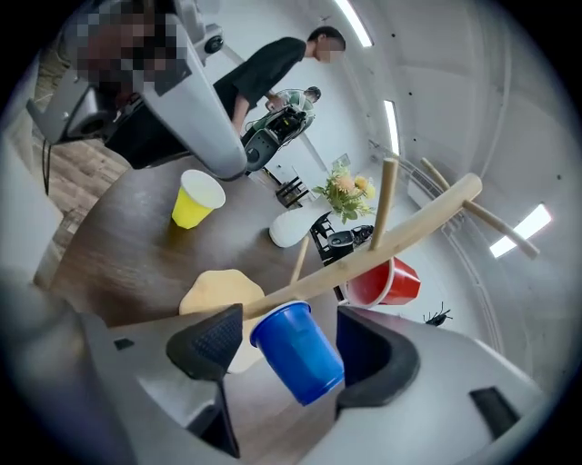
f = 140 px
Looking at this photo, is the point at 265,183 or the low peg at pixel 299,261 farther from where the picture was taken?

point at 265,183

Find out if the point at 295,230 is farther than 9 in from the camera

yes

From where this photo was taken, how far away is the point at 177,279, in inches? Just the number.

5.9

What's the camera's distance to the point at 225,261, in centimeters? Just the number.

23.6

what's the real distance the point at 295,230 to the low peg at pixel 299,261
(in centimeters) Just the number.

22.6

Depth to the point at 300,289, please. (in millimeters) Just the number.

129

